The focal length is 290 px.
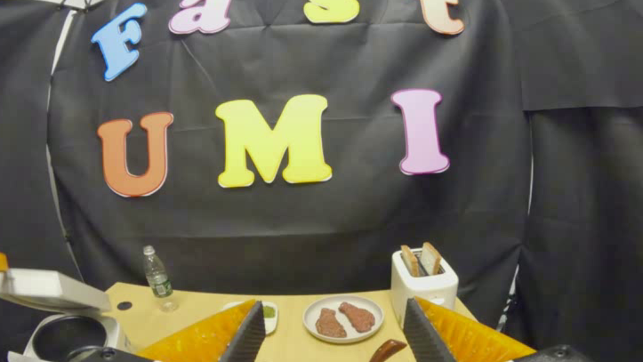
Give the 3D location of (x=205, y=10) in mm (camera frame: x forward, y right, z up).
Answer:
(834, -446, 742)

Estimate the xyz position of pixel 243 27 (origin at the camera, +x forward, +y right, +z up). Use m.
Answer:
(0.861, -0.286, 0.630)

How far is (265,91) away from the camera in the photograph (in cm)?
89.0

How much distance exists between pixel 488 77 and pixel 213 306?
1.312 meters

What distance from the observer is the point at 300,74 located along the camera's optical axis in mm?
895

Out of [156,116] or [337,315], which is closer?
[337,315]

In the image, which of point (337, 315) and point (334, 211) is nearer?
point (337, 315)

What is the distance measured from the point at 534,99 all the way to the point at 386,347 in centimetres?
108.3

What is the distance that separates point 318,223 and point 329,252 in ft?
0.376

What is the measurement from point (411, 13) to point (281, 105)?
2.169 feet

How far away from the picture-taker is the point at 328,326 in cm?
61.3

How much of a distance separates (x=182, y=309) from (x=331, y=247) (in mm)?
530

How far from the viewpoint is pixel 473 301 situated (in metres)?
0.938

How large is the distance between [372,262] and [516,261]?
2.077 ft

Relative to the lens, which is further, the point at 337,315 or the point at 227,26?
the point at 227,26

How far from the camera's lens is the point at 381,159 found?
906mm

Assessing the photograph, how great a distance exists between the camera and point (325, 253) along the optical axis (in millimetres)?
909

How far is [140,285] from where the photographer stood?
0.859 m

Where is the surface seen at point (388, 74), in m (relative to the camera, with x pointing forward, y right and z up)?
(0.900, 0.225, 0.418)

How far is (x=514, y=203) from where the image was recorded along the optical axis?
91.0cm

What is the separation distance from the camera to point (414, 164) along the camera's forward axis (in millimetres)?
905
